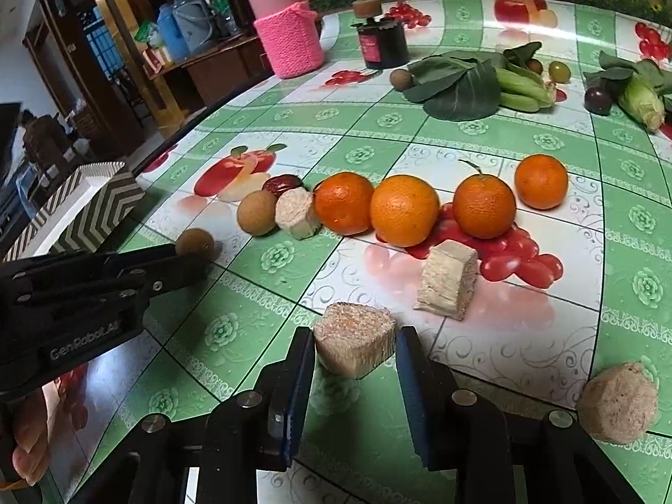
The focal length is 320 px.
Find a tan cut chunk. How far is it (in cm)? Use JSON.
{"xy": [355, 345], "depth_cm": 11.3}
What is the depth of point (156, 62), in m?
1.419
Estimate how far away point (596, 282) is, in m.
0.120
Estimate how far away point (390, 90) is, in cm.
29.7
